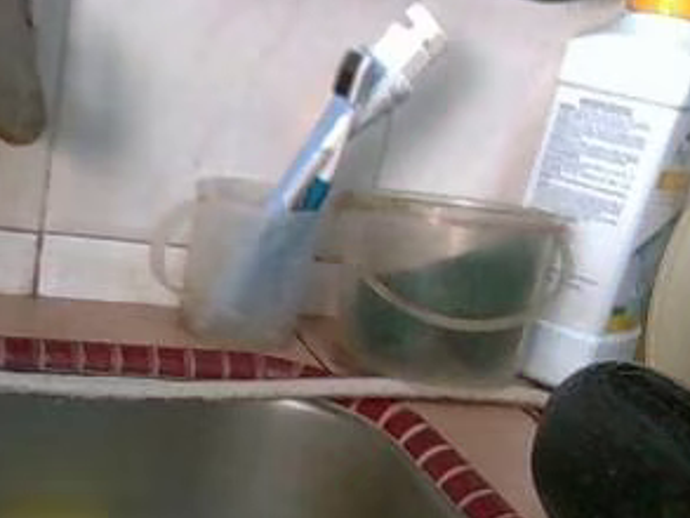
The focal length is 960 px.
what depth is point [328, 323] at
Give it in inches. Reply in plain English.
Point [328, 323] appears at a camera distance of 19.9 inches.
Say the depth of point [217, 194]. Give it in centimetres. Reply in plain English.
The camera is separated from point [217, 194] by 49.7 centimetres.
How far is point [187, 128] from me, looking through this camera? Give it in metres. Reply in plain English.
Looking through the camera, point [187, 128] is about 0.514 metres away.
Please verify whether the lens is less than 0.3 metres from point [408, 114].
Nope
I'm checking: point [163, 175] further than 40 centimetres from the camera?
Yep
